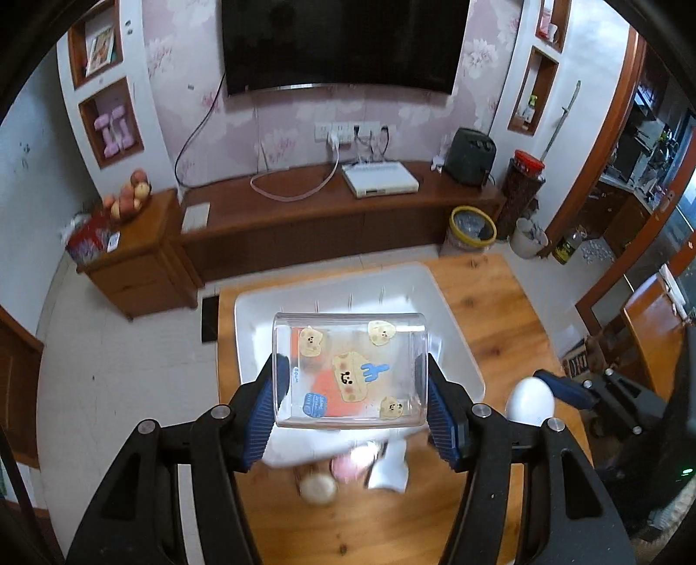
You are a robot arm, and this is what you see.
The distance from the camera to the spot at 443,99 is 109.7 centimetres.
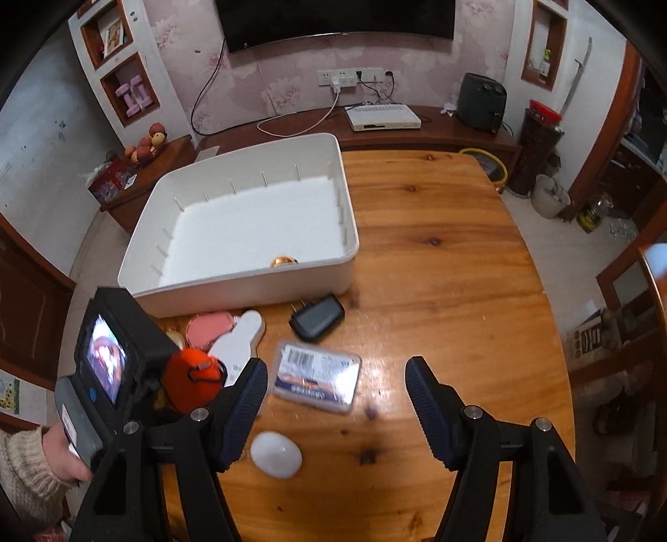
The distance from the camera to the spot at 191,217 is 39.3 centimetres.
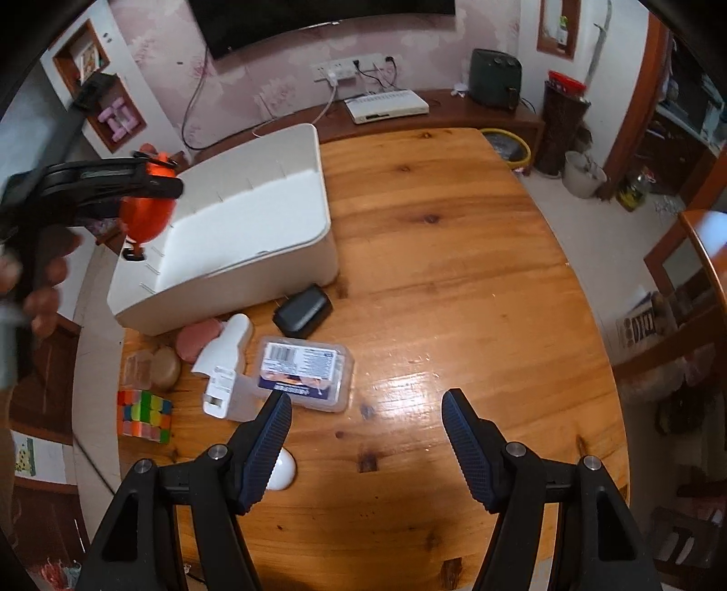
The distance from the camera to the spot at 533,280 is 27.7 centimetres.
